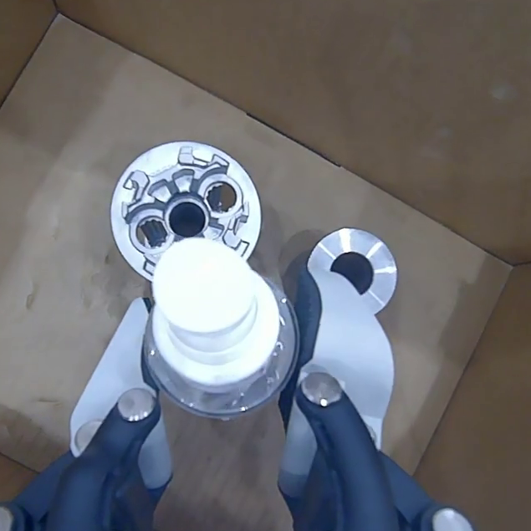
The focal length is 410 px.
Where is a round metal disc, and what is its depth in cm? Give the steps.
Location: (339, 251)
Endpoints: (321, 239), (395, 287)
Apparent size = √((395 - 321)² + (287 - 239)²) = 88 px
Real size ≈ 3.7 cm
Depth = focal length × real size / apparent size = 410 × 3.7 / 88 = 17.2 cm
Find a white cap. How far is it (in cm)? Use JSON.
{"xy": [216, 312], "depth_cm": 7.6}
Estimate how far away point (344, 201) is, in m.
0.221
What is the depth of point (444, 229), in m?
0.227
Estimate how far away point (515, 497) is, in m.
0.160
